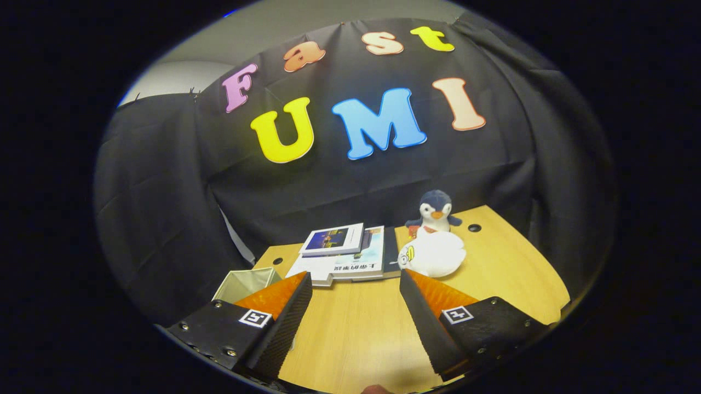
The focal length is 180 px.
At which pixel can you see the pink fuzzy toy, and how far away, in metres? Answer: Not visible
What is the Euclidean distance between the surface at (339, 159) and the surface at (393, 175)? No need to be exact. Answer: Roughly 0.25 metres
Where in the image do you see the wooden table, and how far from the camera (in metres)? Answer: (355, 334), 0.34 metres
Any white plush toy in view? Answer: Yes
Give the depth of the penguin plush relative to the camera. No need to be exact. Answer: Roughly 0.50 metres
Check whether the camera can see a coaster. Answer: No
